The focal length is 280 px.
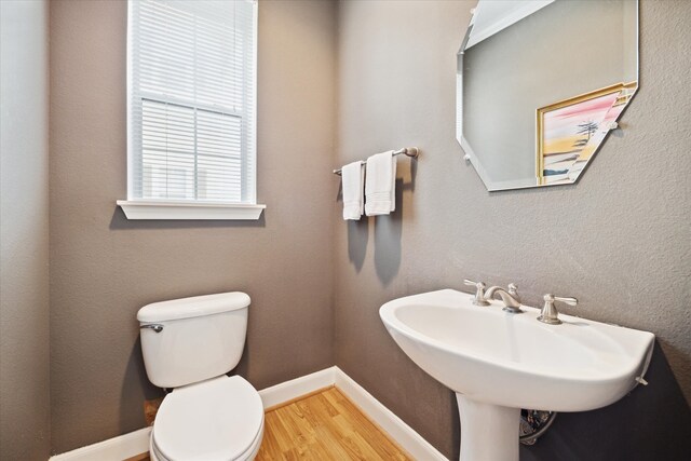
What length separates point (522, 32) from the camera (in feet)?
3.06

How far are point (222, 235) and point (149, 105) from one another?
2.36 feet

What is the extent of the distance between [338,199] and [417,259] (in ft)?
2.49

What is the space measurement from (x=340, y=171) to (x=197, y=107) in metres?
0.83

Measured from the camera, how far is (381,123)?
148 centimetres

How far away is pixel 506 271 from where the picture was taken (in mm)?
964

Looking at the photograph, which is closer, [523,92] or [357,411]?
[523,92]

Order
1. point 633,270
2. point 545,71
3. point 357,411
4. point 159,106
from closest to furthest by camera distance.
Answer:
point 633,270 → point 545,71 → point 159,106 → point 357,411

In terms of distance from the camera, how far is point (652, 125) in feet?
2.22

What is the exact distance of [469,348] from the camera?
93 cm

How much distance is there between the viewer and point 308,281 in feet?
5.89

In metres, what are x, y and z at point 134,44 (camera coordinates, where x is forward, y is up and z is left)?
(1.32, 0.88, 1.00)

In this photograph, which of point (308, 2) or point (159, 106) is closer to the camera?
point (159, 106)

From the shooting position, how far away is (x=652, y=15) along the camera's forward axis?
0.68m

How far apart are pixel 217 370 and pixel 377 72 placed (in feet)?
5.65

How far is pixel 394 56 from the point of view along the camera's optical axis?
55.2 inches

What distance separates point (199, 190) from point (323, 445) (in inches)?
56.6

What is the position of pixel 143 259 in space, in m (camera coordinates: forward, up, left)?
(1.34, -0.14, 0.97)

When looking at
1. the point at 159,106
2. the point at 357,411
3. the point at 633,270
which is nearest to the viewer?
the point at 633,270

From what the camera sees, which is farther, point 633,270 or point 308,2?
point 308,2

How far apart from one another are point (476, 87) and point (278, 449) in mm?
1826

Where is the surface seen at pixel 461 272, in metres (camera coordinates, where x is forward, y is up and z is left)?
(1.11, -0.17, -0.46)

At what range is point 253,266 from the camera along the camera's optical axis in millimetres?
1609
